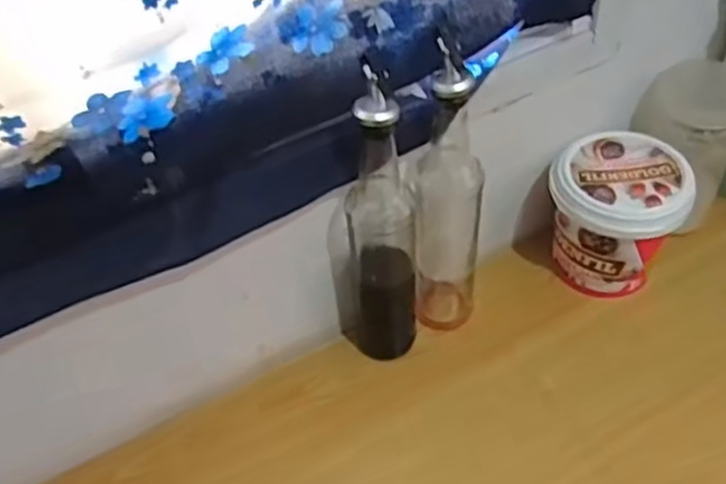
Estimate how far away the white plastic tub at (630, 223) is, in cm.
73.2
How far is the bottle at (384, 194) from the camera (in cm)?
62.3
